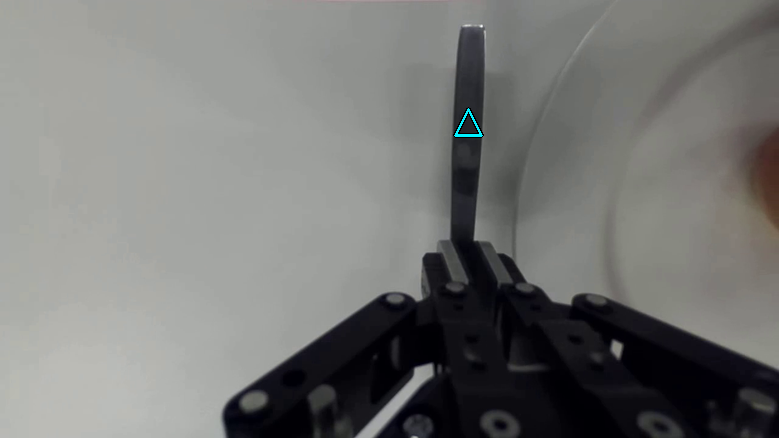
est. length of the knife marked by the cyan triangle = 0.08m
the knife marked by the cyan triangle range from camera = 0.16m
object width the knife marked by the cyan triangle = 0.01m
